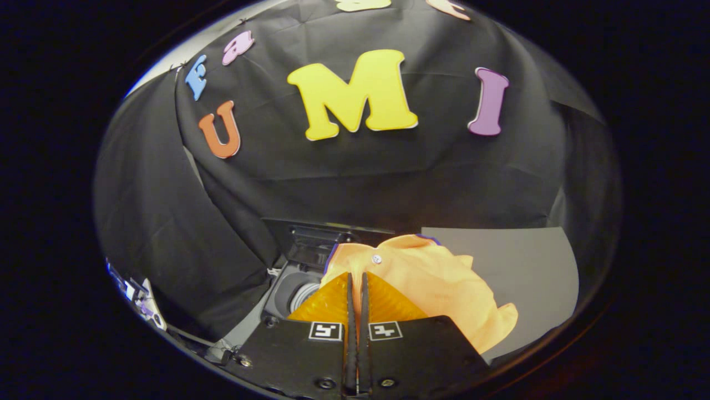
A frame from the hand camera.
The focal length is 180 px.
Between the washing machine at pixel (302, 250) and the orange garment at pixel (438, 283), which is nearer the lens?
orange garment
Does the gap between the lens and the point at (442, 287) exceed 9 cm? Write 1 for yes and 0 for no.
1
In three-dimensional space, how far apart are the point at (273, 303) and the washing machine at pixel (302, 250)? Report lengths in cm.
24.1
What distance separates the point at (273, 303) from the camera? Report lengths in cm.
41.3
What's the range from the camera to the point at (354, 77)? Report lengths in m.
0.392
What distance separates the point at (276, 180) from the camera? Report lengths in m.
0.726
